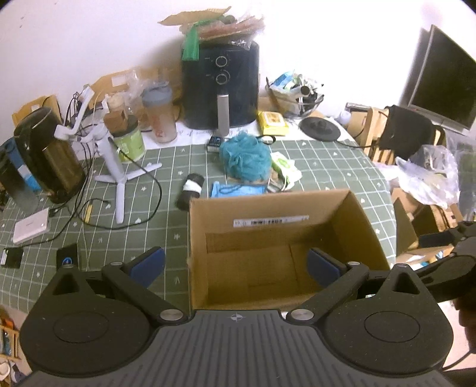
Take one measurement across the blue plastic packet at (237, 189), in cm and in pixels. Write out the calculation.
Real span ≈ 13.0 cm
Opposite edges: (212, 189), (266, 189)
Span in the image = 266 - 212 = 54 px
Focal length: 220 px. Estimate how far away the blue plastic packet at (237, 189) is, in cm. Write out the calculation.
Distance = focal length · real span / span in the image = 220 · 13.0 / 54 = 53.0 cm
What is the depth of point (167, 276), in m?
0.40
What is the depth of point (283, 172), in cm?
54.8
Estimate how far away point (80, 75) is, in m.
0.76
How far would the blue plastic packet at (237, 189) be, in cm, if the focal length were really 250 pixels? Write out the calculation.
Distance = focal length · real span / span in the image = 250 · 13.0 / 54 = 60.2 cm
